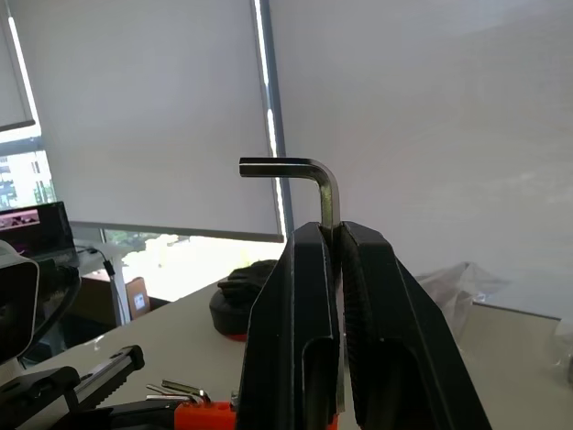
Q: The point at [519, 70] and the bend near [323, 173]: distance?
A. 63.4 centimeters
B. 138.9 centimeters
A: A.
Q: Give the depth of the point at [529, 174] relative to the camera.
A. 60.2 centimeters
B. 137.9 centimeters
C. 91.1 centimeters
D. 208.6 centimeters
A: A.
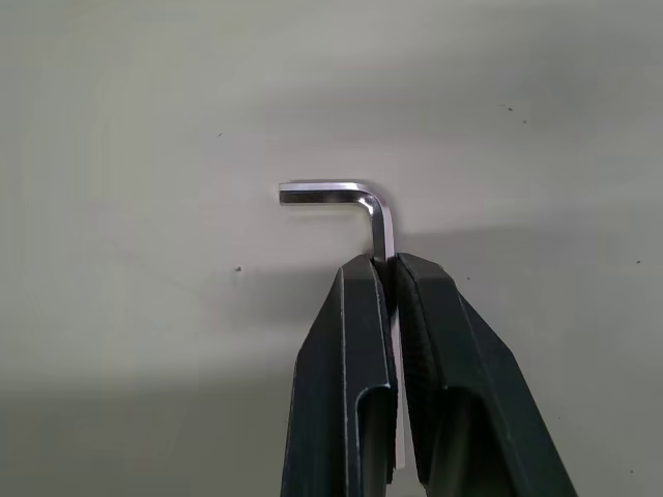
Q: The point at [255, 331] and the loose hex key near [379, 217]: distance?
A. 2.7 centimeters
B. 4.3 centimeters
A: B.
Q: Give the depth of the loose hex key near [379, 217] relative to the camera.
A. 17.2 centimeters
B. 28.1 centimeters
C. 10.6 centimeters
D. 45.9 centimeters
A: C.
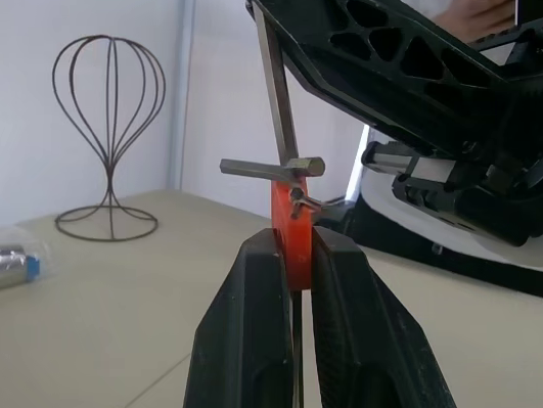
Q: The point at [383, 329] and the holder near [288, 250]: distance?
A: 2.8 centimeters
Q: Give the depth of the point at [279, 266] relative to the camera.
A. 5.1 centimeters
B. 7.5 centimeters
C. 11.0 centimeters
D. 3.5 centimeters
A: B.
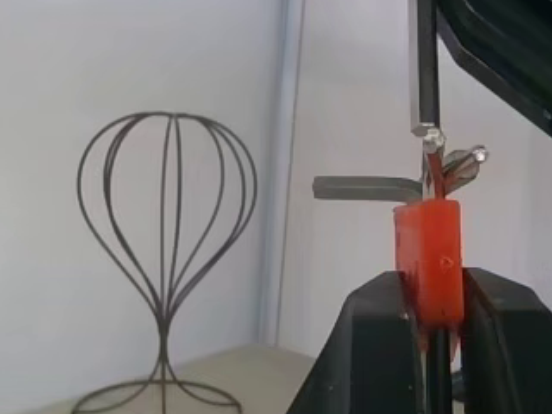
Q: The hex key holder near [425, 261] and the point at [264, 9]: distance?
A. 44.3 centimeters
B. 22.1 centimeters
C. 177.8 centimeters
D. 88.7 centimeters
A: D.
Q: Give the depth of the hex key holder near [425, 261] relative to the camera.
A. 8.9 centimeters
B. 15.2 centimeters
A: A.
